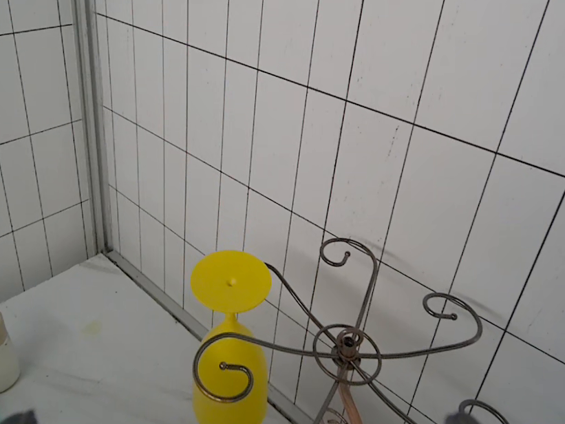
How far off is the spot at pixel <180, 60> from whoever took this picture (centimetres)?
65.8 centimetres

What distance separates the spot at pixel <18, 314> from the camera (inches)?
31.5 inches

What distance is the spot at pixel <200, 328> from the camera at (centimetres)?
85.3 centimetres

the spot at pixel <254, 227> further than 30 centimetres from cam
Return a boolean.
True

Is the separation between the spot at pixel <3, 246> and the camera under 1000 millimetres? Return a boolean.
True

